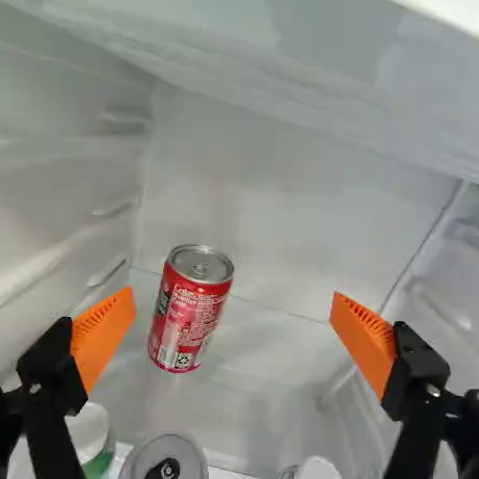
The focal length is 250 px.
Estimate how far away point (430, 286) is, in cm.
30.7
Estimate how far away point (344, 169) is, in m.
0.292
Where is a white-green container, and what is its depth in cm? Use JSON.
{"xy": [91, 435], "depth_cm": 19.2}
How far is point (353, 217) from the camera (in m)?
0.311
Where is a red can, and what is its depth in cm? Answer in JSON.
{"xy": [190, 310], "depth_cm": 19.0}
